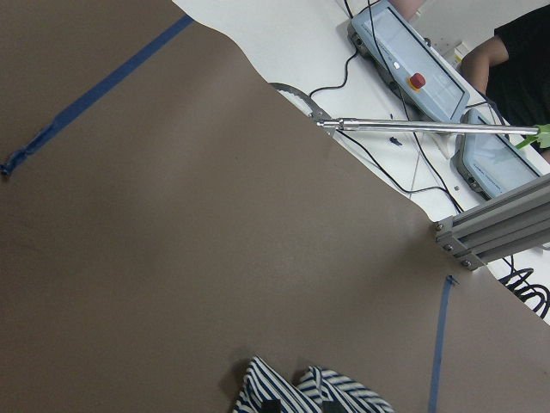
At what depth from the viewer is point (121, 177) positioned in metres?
0.300

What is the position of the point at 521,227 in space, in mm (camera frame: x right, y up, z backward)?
(256, -20, -416)

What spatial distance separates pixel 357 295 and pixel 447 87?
0.684m

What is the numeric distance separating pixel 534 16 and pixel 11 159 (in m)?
1.534

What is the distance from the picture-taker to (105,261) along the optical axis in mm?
268

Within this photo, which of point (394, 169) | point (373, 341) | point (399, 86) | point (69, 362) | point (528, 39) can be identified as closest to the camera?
point (69, 362)

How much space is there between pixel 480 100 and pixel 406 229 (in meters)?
0.755

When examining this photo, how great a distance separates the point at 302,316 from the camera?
13.17 inches

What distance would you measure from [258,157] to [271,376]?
19.5 cm

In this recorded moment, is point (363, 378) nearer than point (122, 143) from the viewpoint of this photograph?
No

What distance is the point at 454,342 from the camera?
1.395ft

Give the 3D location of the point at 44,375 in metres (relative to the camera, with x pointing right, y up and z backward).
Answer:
(-0.131, -0.094, -0.225)

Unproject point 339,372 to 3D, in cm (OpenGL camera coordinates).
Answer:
(5.3, -13.5, -33.1)

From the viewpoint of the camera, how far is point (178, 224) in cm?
30.9

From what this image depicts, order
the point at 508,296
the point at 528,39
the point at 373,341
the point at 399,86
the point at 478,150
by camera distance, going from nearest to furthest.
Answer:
the point at 373,341 → the point at 508,296 → the point at 399,86 → the point at 478,150 → the point at 528,39

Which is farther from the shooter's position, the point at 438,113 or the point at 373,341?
the point at 438,113

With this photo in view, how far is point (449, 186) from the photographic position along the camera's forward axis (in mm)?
770

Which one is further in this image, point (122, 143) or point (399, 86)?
point (399, 86)

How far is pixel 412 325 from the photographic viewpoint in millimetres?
402

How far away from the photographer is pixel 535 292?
631mm

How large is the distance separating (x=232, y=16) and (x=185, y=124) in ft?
1.187

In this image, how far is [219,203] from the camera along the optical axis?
1.107ft

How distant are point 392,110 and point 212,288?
0.602 m
